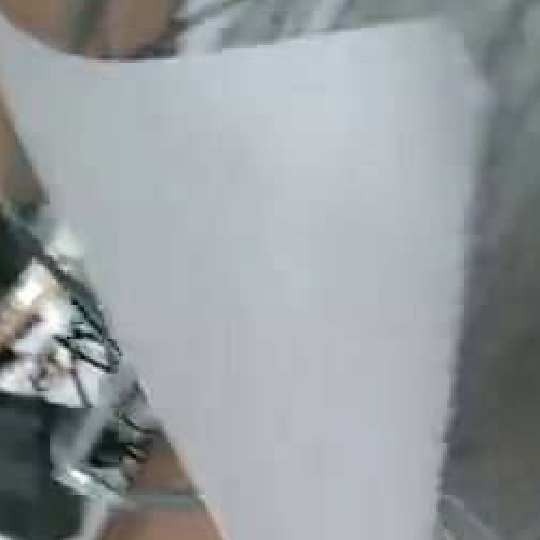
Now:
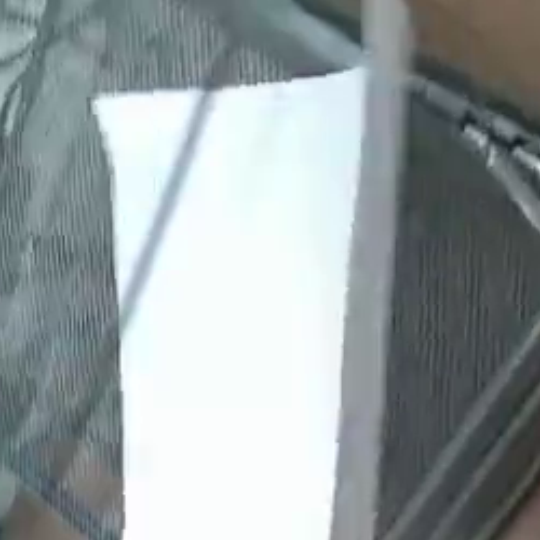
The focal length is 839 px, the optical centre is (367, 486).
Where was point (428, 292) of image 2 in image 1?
out of view
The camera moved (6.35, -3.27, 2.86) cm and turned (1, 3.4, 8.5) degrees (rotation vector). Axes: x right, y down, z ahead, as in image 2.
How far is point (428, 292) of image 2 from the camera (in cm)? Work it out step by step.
Match in image 1: out of view, so can't triangulate
Estimated depth ≈ 30.4 cm
